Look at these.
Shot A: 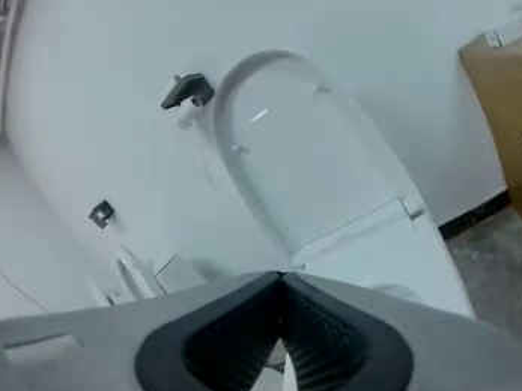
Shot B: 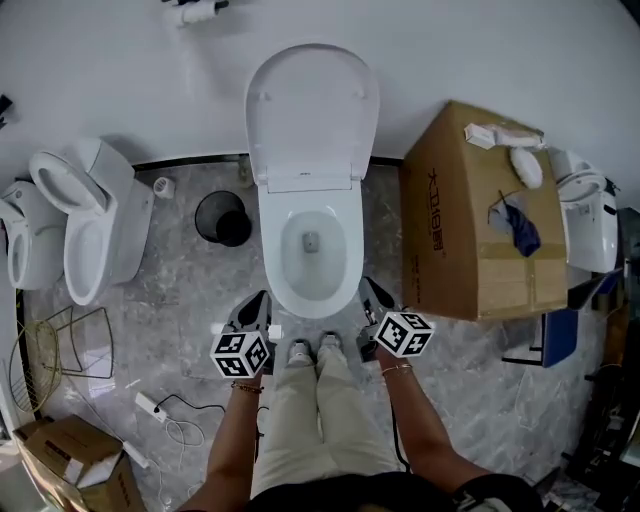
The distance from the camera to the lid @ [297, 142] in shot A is 557 mm.
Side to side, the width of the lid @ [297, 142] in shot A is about 367 mm.
